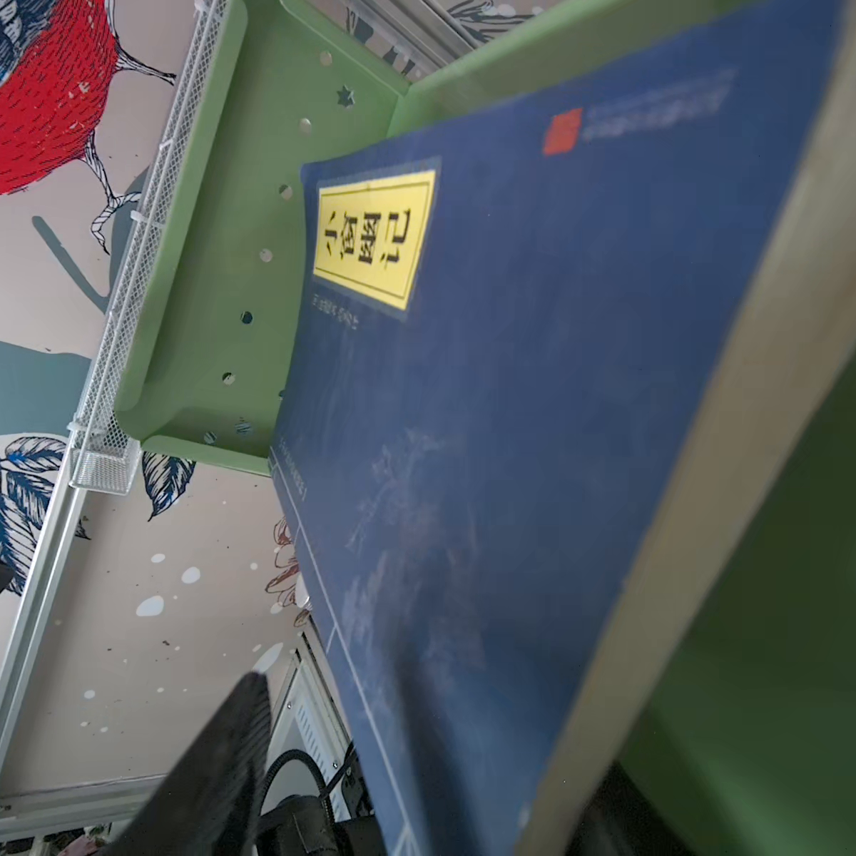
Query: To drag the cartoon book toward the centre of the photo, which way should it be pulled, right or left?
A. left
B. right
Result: A
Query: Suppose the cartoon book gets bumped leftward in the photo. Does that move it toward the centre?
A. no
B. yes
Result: B
